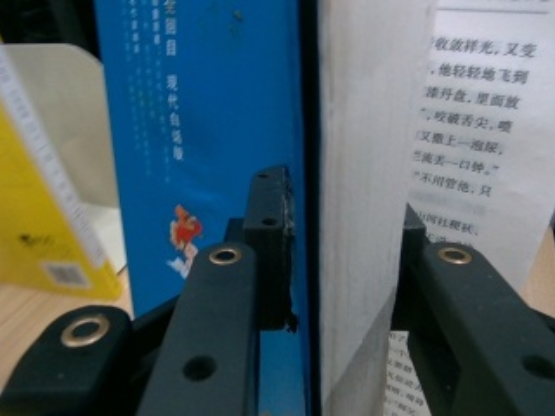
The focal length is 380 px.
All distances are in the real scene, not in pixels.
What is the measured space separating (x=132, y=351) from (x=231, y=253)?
0.03 metres

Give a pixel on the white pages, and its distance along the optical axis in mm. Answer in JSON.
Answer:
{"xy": [361, 130], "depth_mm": 63}

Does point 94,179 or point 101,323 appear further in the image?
point 94,179

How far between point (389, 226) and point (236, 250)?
0.03 m

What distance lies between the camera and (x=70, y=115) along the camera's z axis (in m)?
0.34

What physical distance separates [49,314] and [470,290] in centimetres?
33.9

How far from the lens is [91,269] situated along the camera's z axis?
0.962 feet

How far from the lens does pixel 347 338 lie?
72mm

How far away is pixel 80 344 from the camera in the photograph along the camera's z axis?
59 millimetres

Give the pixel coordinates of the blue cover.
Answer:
(203, 130)

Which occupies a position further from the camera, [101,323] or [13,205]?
[13,205]

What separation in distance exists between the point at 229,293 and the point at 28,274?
323mm

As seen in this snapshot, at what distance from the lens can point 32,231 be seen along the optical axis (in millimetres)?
276

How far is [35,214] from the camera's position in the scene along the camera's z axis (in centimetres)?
26.4

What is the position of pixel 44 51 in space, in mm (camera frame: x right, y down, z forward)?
(-188, -126, 308)

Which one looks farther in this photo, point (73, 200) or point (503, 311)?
point (73, 200)

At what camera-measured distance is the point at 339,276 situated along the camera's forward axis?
0.07m

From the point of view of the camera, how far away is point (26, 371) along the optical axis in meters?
0.05

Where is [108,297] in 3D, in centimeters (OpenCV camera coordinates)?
(-13.9, 7.4, 31.3)
